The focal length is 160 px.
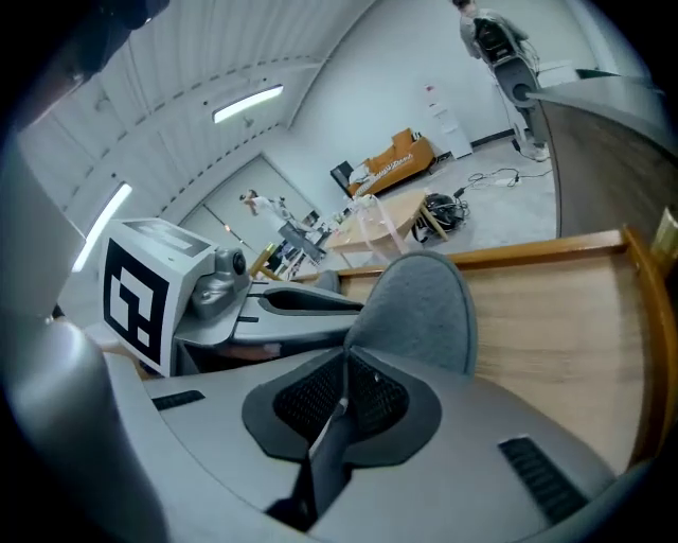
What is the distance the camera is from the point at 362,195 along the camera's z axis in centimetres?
312.3

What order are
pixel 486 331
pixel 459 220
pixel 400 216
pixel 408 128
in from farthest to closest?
pixel 408 128 > pixel 459 220 > pixel 400 216 > pixel 486 331

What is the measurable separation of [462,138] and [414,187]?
3.374 feet

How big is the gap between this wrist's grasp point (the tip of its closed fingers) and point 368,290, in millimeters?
127

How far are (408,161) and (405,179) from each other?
541mm

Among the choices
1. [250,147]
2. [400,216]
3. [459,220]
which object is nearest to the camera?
[400,216]

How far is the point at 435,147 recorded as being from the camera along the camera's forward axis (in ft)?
6.908

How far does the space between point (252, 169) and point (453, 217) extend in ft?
13.267

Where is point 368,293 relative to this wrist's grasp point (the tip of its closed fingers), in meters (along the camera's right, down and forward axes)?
(0.036, -0.021, 0.115)

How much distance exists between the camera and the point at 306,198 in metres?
3.610

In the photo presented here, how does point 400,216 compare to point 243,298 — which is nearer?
point 243,298

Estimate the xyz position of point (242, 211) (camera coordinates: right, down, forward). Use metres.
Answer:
(-2.296, -1.287, 3.016)

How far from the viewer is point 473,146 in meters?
1.704

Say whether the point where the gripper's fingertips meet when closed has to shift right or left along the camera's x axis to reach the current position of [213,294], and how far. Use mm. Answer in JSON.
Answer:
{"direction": "left", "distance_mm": 75}

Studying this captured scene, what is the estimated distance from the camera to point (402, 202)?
899 mm

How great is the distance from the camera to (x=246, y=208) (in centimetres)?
305.1

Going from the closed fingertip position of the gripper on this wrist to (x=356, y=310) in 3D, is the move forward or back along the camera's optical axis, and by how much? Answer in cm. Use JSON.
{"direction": "forward", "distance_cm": 3.6}

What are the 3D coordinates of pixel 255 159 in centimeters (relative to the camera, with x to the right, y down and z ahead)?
(-212.6, -257.8, 299.1)

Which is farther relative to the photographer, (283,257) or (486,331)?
(283,257)

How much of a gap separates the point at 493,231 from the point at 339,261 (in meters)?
1.759

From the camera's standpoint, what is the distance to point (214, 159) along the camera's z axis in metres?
2.253

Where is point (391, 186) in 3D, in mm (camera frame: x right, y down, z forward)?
(841, -1615, 2804)

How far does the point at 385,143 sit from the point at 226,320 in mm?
3535

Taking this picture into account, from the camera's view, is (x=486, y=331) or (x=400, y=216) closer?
(x=486, y=331)

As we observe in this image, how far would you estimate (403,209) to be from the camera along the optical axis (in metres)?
0.832

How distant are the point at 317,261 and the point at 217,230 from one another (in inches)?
92.17

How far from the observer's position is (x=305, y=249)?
8.428 feet
